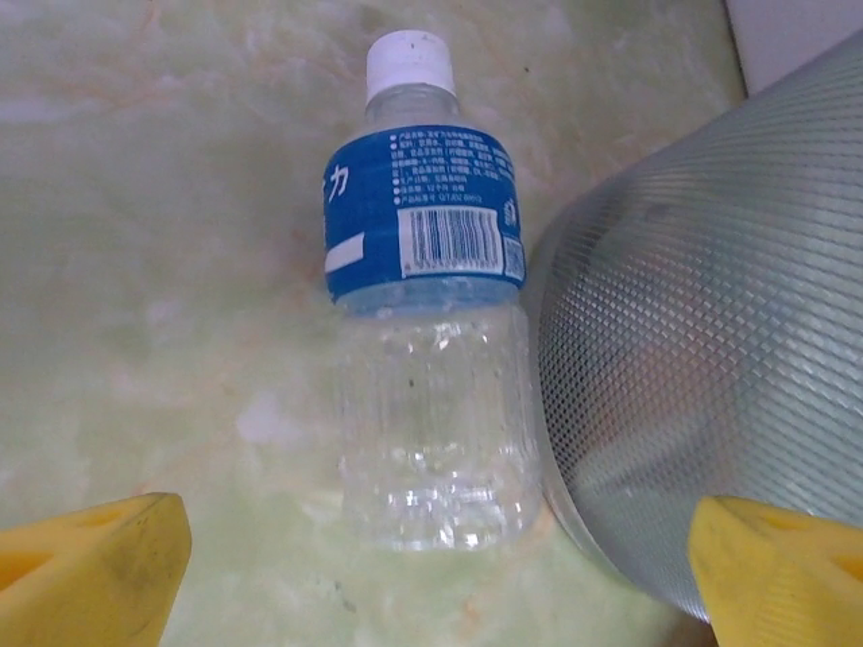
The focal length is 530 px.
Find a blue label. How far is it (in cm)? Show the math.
Pixel: (421, 202)
Edges: (326, 215), (517, 203)
Apparent size = √((517 - 326)² + (215 - 203)²) = 191 px
True size ≈ 5.8 cm
Distance = focal length × true size / apparent size = 530 × 5.8 / 191 = 16.1 cm
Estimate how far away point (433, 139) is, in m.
0.15
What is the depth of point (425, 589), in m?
0.19
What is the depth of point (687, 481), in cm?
15.8
